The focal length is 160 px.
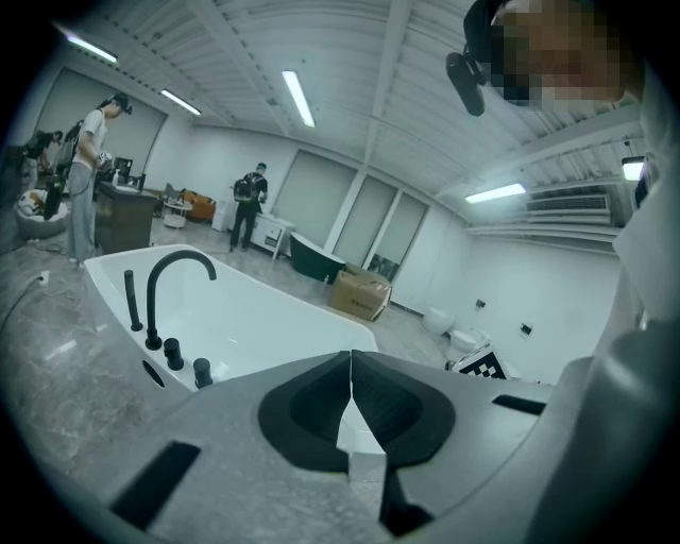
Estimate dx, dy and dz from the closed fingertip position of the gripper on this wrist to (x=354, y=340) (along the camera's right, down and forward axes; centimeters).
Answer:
(5.4, 38.4, 87.5)

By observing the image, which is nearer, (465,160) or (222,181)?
(465,160)

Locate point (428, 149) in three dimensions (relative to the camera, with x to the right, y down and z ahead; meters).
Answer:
(1.381, -2.031, 2.087)

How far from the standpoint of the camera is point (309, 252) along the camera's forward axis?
9.953ft

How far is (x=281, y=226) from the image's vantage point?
3.076m

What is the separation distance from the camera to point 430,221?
3526 millimetres

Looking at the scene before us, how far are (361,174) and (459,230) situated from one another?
2778 mm

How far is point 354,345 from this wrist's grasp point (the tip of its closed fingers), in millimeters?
966

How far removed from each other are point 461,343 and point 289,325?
2.653 metres

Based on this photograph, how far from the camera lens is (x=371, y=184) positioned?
348.2cm

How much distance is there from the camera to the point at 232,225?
3644mm

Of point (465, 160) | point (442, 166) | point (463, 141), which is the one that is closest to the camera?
point (463, 141)

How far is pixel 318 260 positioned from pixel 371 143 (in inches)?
95.16

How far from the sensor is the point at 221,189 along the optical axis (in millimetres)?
3415

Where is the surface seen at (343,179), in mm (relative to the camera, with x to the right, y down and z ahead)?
(-23, -2199, 3469)

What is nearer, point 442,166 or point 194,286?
point 194,286

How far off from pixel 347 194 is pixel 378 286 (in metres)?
2.347

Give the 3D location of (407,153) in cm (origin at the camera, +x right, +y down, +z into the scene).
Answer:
(116.1, -220.7, 247.3)

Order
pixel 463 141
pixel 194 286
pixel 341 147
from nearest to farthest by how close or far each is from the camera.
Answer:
pixel 194 286 → pixel 463 141 → pixel 341 147

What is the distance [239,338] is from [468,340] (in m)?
3.058

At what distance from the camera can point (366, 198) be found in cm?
355.3

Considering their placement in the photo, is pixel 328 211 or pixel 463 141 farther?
pixel 328 211

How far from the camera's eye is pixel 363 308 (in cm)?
241.3

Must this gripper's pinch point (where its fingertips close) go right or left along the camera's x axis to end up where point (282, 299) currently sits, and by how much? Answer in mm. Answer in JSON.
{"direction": "left", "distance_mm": 391}

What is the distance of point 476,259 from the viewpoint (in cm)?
324.4

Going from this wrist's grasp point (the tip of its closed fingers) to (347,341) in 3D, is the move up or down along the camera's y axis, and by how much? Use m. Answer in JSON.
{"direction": "down", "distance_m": 0.392}

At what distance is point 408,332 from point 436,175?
10.103 feet
